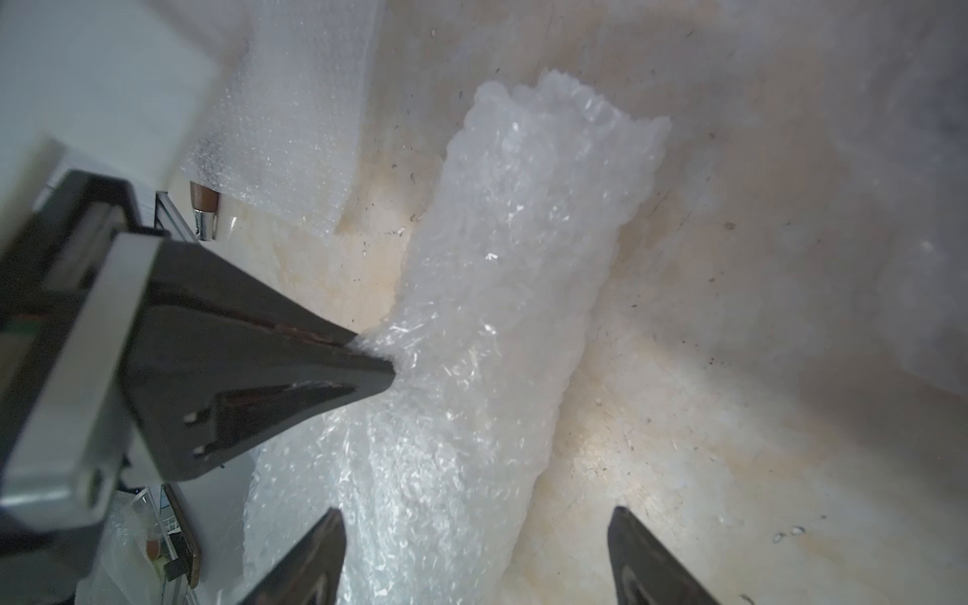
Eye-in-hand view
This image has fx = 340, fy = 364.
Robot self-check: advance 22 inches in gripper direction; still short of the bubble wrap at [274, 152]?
No
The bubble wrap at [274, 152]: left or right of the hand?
Left
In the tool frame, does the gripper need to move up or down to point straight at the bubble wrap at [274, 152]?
Up
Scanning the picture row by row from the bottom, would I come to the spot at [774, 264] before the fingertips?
No
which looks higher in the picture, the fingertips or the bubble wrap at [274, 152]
The bubble wrap at [274, 152]
